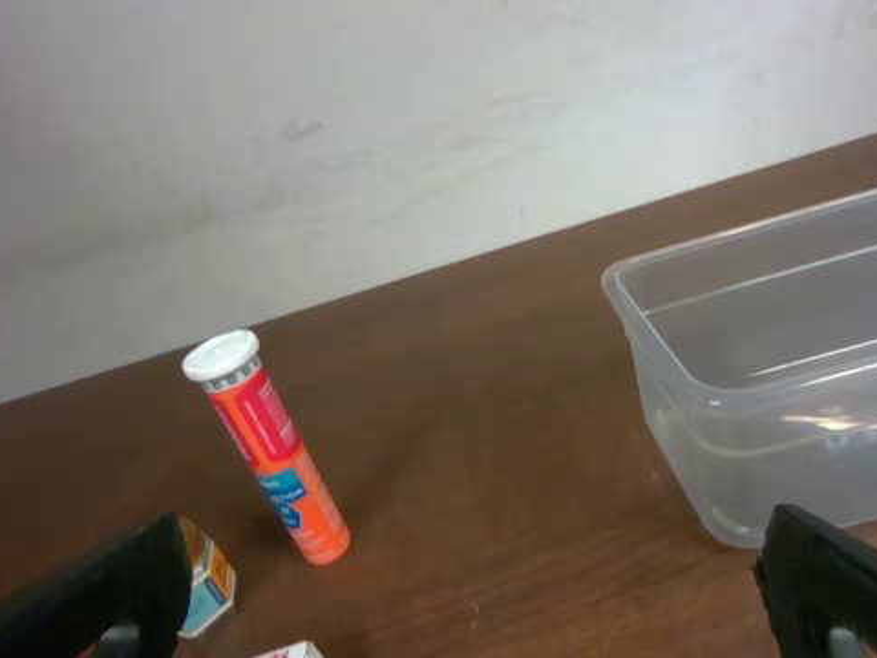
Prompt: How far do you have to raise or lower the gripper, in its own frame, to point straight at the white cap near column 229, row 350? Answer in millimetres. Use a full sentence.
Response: For the arm to point straight at the white cap near column 229, row 350, its up/down shift in the tool frame is 52 millimetres down.

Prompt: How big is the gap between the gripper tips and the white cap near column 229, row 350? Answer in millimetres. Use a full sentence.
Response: Distance from the claw tips to the white cap near column 229, row 350 is estimated at 204 millimetres.

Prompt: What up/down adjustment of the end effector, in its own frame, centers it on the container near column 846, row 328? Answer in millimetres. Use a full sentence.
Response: For the arm to point straight at the container near column 846, row 328, its up/down shift in the gripper's frame is 80 millimetres down.

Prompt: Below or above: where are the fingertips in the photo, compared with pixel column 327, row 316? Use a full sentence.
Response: The fingertips appear below pixel column 327, row 316 in the photo.

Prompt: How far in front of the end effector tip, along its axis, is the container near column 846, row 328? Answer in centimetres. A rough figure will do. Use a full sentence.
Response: Counting only the direction the gripper points, the container near column 846, row 328 is ahead of the jaw tips by 24 centimetres.

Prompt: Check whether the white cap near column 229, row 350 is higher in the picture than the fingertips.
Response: Yes.

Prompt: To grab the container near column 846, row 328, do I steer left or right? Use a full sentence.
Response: With respect to the fingers, the container near column 846, row 328 is located on the right.

